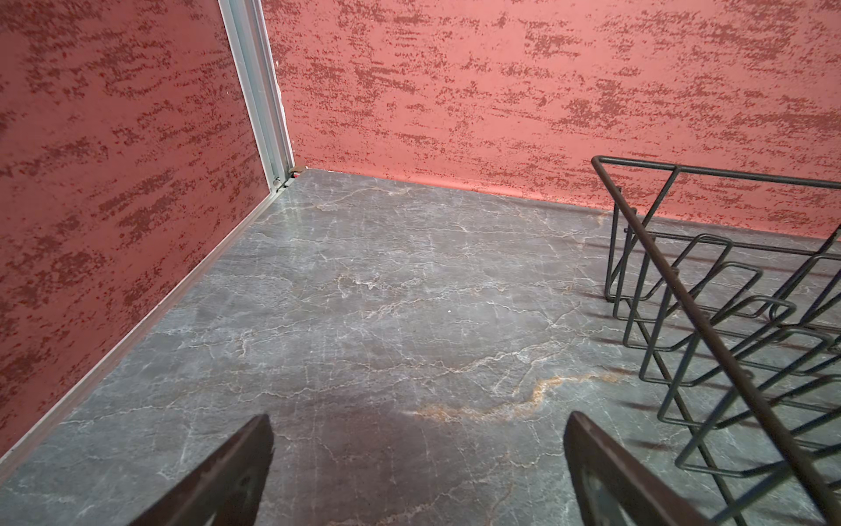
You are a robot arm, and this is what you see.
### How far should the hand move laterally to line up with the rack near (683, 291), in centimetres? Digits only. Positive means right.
11.9

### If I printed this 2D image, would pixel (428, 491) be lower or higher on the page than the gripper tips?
lower

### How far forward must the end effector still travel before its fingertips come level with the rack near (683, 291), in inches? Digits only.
1.9

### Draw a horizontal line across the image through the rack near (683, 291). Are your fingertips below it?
yes

